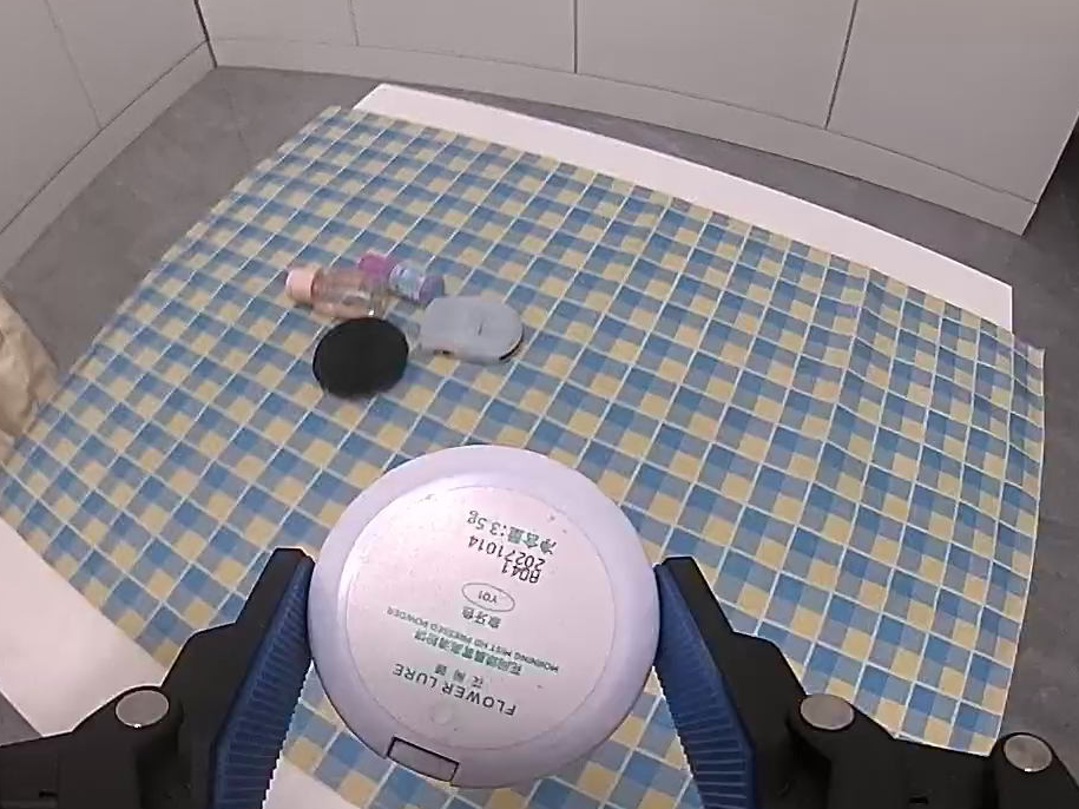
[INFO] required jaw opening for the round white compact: 6 cm.
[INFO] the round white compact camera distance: 11 cm.
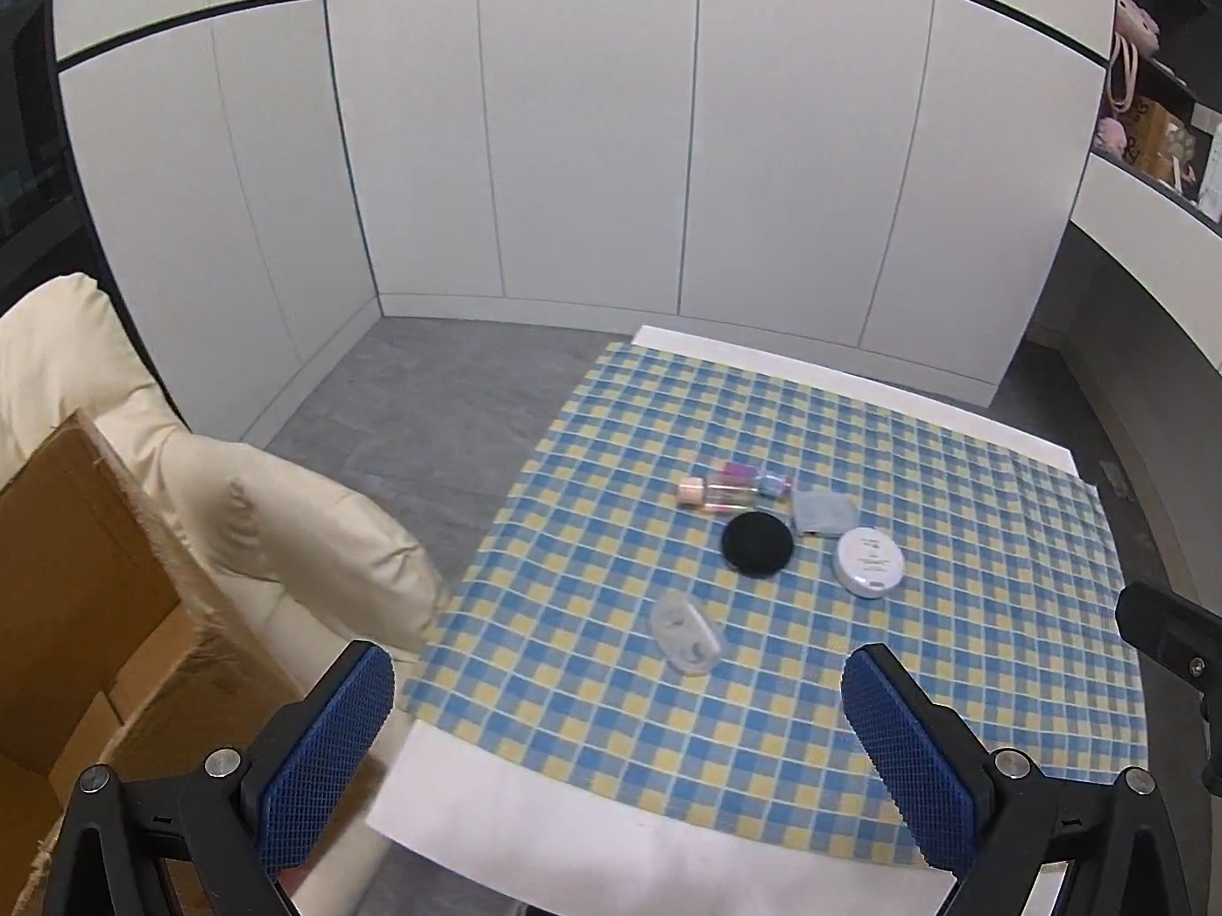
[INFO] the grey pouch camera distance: 38 cm.
